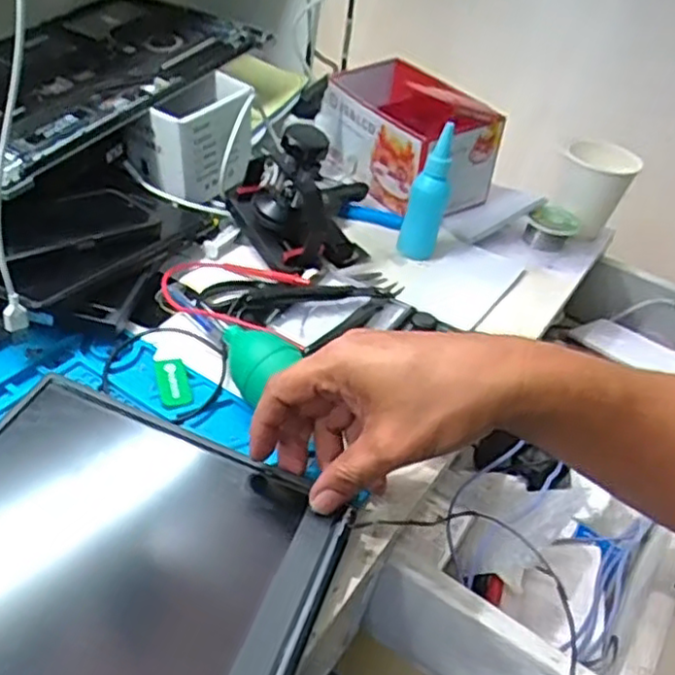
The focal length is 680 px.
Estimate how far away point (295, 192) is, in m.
0.552
